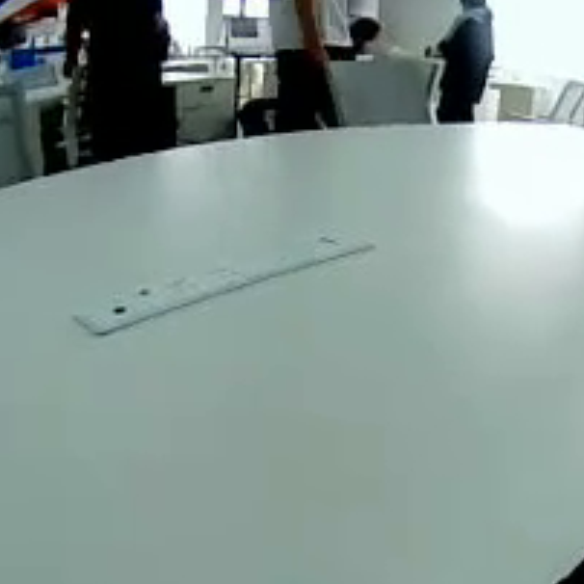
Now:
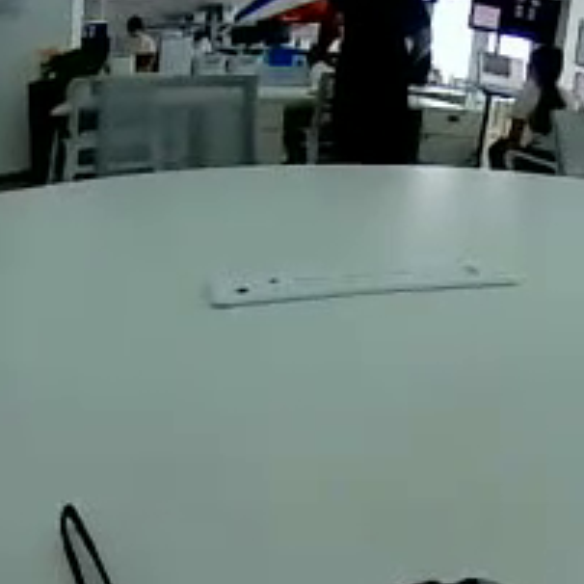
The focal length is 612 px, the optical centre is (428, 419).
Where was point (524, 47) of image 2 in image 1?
[267, 4]
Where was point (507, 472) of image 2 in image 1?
[476, 431]
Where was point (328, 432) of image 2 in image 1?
[299, 437]
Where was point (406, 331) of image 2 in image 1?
[303, 316]
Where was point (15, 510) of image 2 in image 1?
out of view
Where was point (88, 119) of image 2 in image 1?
out of view
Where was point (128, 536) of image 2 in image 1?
out of view
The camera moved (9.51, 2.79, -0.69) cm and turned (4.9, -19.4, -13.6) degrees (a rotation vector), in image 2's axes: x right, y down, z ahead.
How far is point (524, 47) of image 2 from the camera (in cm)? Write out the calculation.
In image 1: (267, 4)
Lens distortion: too large to triangulate
Depth ≈ 339.2 cm
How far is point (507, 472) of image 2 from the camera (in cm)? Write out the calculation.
In image 1: (476, 431)
Lens distortion: small
With the camera's turn undone = (476, 431) rotated by (-4.9, 19.4, 13.6) degrees = (687, 525)
Disparity in x = 687 − 507 = 180 px
Pixels from centre = 687 − 428 = 259 px
Depth = (focal length × move right − pixels from centre × move ahead) ÷ disparity = (612 × 9.51 − 259 × (-0.69)) ÷ 180 = (5820.12 − (-178.71)) ÷ 180 = 5998.83 ÷ 180 = 33.3 cm
